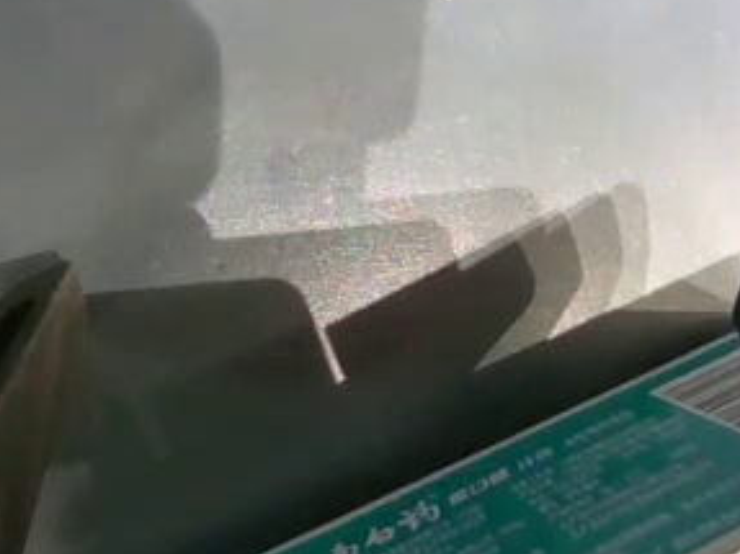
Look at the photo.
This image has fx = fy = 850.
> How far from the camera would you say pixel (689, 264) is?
0.152 m
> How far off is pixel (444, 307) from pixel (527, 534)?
0.038 m
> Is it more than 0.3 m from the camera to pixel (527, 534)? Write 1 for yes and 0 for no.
0
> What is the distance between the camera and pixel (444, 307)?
0.140 m
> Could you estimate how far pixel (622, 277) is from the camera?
0.149 m
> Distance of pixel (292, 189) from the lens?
0.131 m
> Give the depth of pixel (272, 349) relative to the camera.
0.133 m
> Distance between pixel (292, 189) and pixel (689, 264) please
0.073 m
